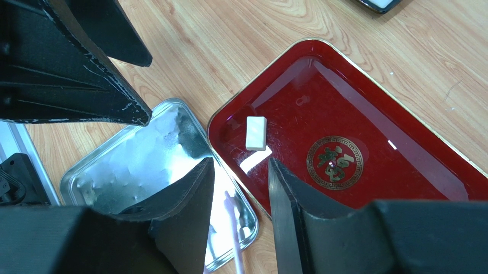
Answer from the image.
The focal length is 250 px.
[request] Is the round gold emblem less than 7.6 centimetres from the gripper's fingertips? Answer yes or no.
[reply] no
[request] Is the red tray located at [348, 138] less than 20 centimetres from the gripper's fingertips? Answer yes or no.
[reply] yes
